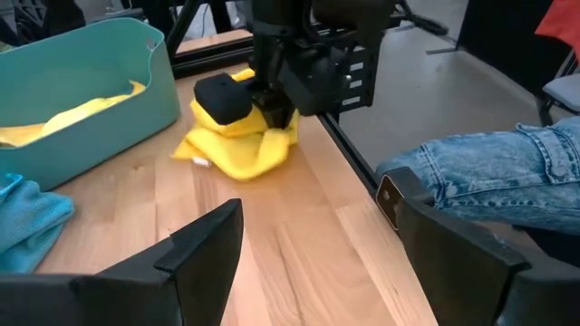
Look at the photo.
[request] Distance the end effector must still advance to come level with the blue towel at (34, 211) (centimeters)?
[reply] 17.9
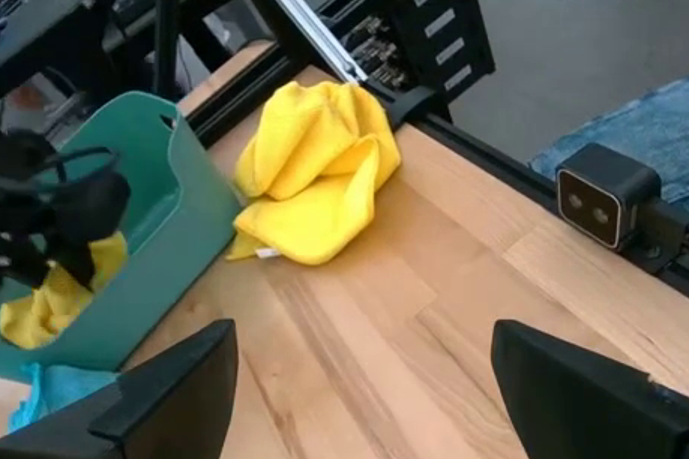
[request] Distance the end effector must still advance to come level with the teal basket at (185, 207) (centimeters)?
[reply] 31.5
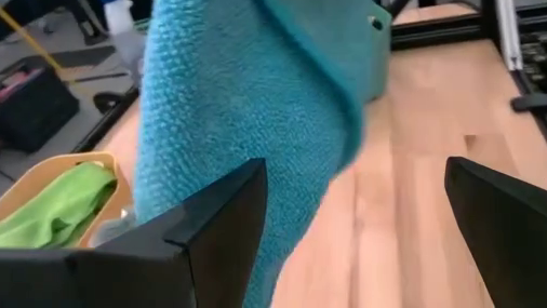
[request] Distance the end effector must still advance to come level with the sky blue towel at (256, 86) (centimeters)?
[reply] 1.4
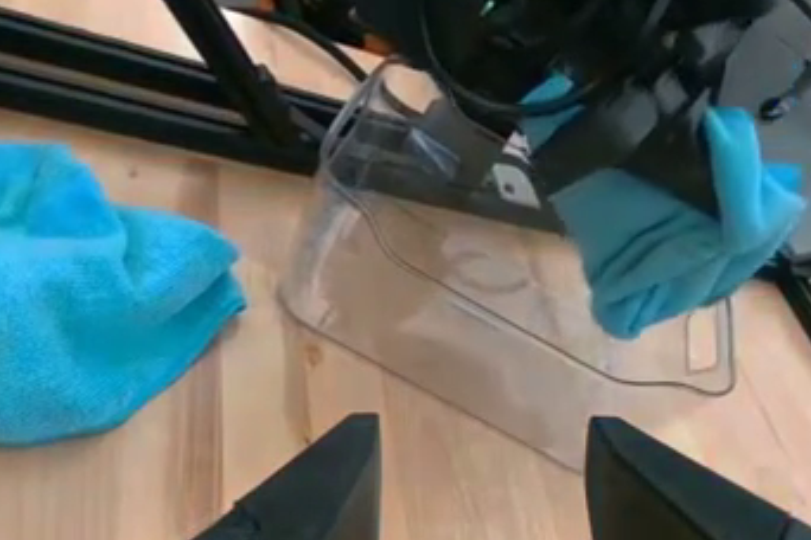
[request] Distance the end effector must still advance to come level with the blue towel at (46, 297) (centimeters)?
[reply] 19.9
